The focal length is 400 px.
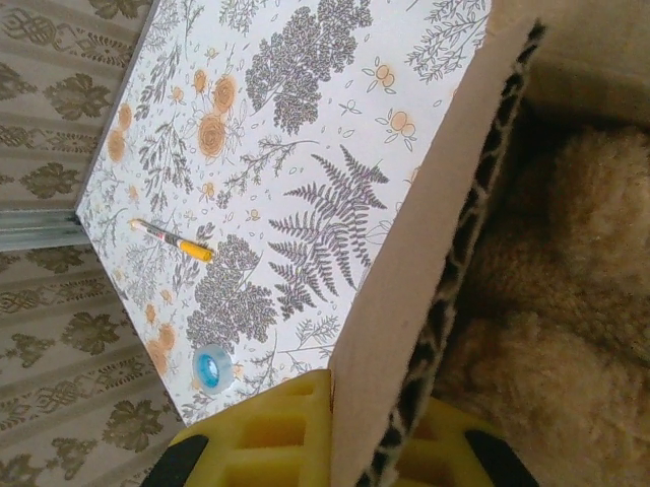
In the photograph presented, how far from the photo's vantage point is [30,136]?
49.0 cm

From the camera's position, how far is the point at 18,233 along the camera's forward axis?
1.838 feet

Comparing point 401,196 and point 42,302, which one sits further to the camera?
point 42,302

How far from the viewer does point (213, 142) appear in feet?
1.261

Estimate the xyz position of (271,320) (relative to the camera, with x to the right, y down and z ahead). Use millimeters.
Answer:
(-52, 70, 363)

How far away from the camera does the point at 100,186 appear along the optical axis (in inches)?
20.55

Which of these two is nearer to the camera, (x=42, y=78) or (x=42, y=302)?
(x=42, y=78)

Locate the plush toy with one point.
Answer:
(569,304)

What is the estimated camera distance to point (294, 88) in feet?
1.057

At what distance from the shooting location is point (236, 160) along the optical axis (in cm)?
36.9

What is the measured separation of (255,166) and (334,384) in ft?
0.979

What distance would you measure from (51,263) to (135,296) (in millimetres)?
188

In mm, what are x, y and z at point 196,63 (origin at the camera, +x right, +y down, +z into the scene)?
(-130, -179, 388)

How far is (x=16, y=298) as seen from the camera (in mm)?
518

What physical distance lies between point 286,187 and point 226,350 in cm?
18.4

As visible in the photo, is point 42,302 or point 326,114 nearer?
point 326,114

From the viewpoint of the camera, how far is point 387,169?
0.282m

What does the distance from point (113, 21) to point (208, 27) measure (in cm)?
15.3
